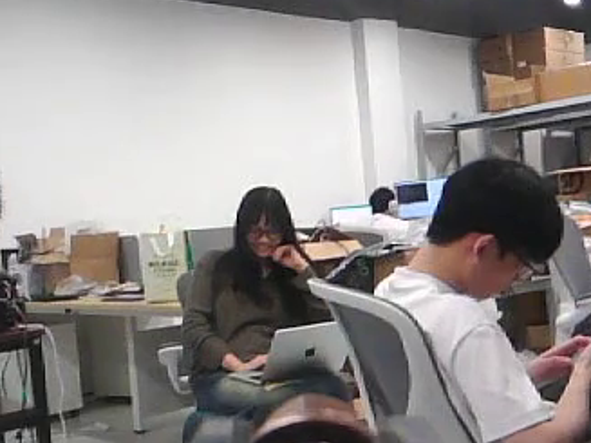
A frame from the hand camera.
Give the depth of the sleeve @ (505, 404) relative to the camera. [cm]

158.7 centimetres.

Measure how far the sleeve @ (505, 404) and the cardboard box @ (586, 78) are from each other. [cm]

580.2 centimetres.

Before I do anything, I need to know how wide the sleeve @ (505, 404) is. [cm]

11.9 centimetres.

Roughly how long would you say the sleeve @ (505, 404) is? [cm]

19.4 centimetres.

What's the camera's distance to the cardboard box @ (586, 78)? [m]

6.893 metres.

